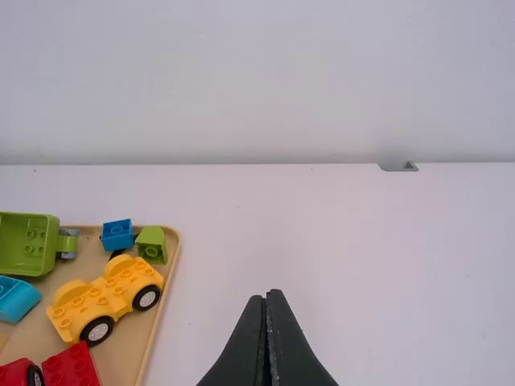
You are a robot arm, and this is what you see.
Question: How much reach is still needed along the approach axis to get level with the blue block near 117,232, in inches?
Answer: 9.3 in

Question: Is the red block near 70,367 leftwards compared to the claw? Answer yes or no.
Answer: yes

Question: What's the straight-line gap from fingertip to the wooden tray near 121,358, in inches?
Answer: 9.2 in

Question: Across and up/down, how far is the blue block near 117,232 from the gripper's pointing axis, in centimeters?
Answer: 17.1 cm to the left, 12.5 cm down

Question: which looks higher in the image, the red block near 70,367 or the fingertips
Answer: the fingertips

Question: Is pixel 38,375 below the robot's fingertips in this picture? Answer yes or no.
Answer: yes

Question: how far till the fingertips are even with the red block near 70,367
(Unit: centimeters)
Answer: 8.5 cm

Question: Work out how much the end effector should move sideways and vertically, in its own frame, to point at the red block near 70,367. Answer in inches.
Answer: 5.8 in to the left, 5.9 in down

